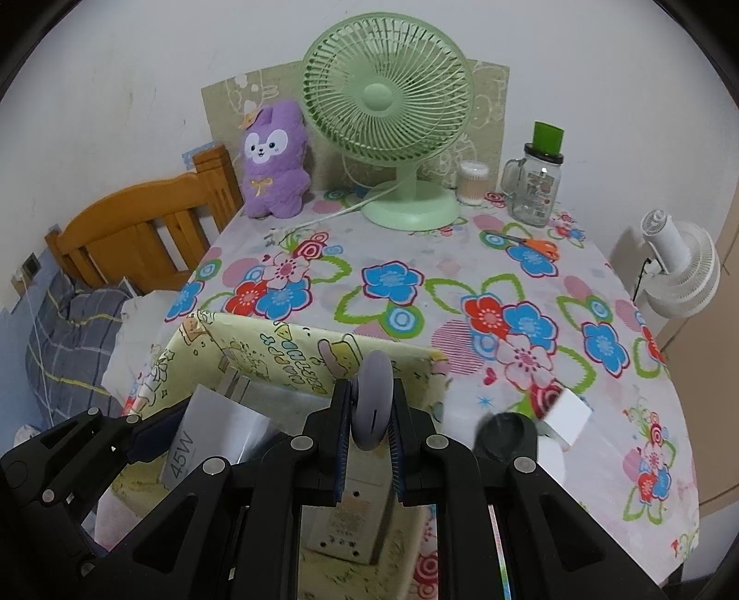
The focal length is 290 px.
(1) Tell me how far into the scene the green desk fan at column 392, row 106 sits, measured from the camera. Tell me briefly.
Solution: About 0.253 m from the camera.
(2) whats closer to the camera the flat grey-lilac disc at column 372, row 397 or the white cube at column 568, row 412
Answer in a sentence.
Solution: The flat grey-lilac disc is in front.
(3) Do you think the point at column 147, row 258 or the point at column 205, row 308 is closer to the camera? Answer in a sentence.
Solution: The point at column 205, row 308 is nearer the lens.
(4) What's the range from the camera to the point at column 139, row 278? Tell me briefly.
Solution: Estimated at 0.695 m.
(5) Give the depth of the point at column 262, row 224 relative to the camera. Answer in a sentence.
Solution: It's roughly 0.478 m from the lens.
